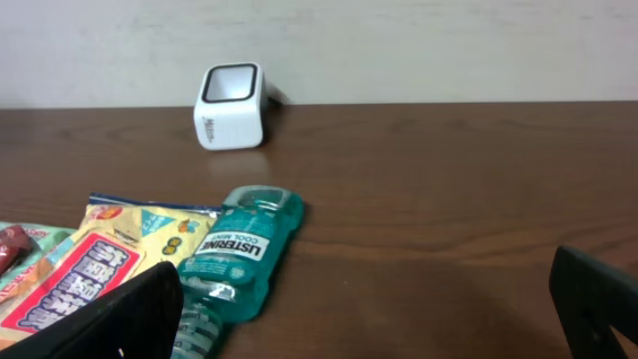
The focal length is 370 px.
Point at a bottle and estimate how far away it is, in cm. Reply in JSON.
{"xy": [225, 274], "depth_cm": 26.2}
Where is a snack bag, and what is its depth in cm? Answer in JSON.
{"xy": [127, 238], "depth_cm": 30.0}
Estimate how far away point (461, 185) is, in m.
0.408
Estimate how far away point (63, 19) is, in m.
0.590
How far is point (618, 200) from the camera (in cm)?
37.2
